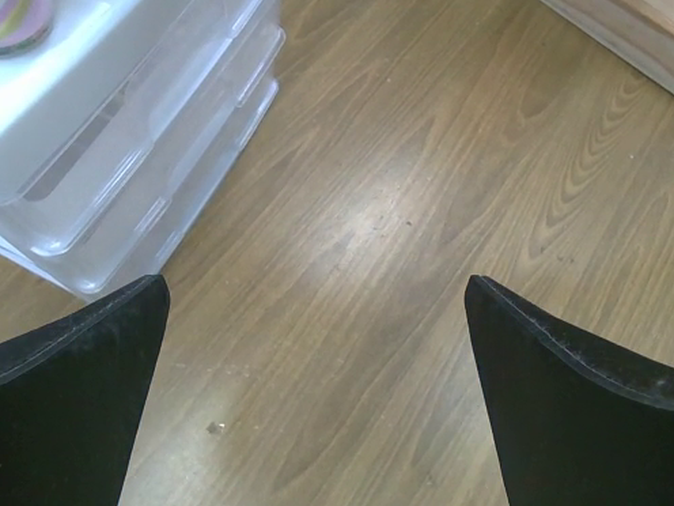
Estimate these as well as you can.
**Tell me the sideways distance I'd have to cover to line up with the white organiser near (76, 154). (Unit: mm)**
left 105

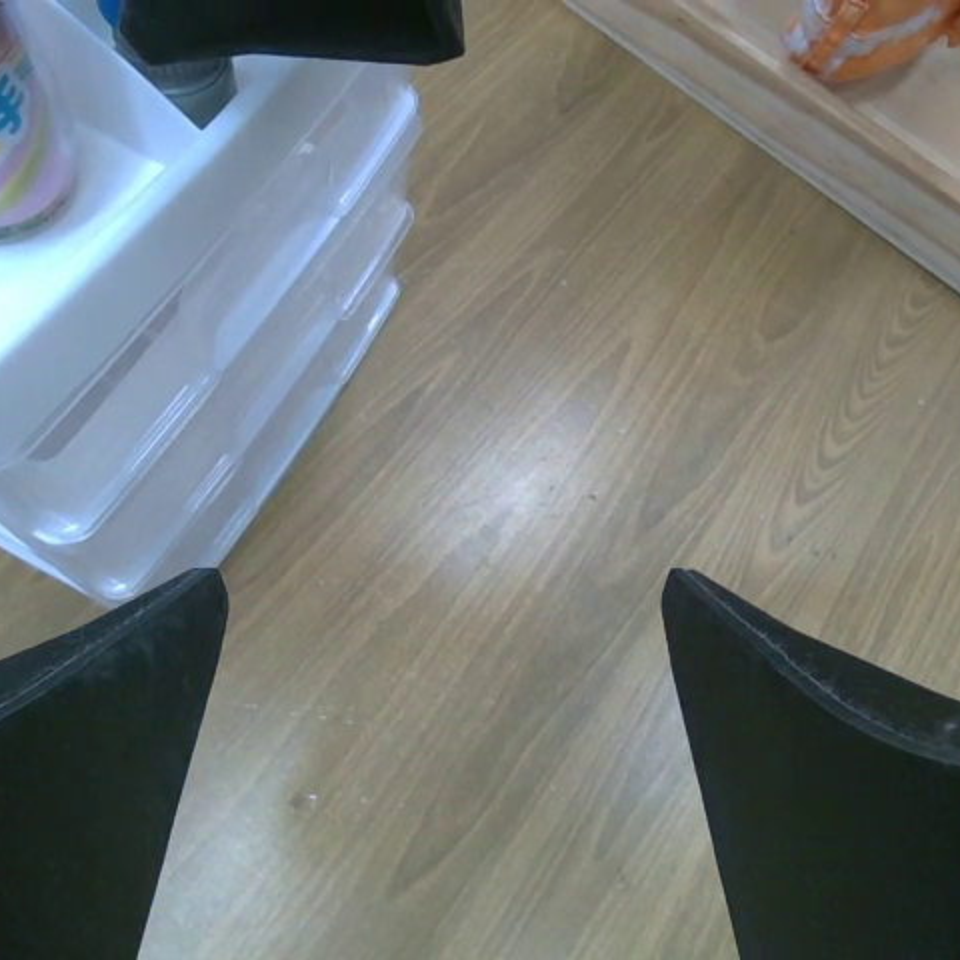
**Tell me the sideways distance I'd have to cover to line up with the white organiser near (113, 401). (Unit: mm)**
left 97

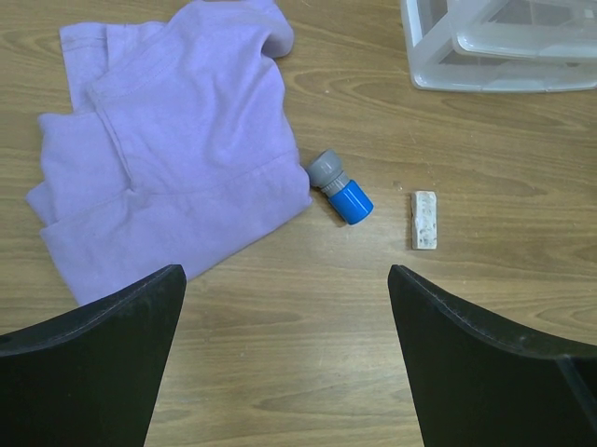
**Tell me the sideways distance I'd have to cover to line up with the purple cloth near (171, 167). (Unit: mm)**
left 89

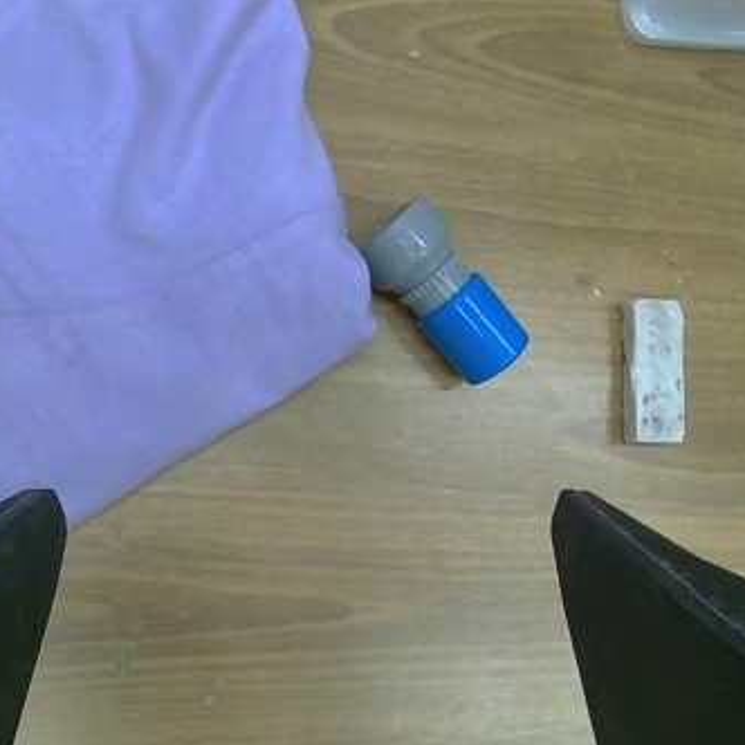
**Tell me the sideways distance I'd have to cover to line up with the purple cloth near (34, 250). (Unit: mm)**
left 86

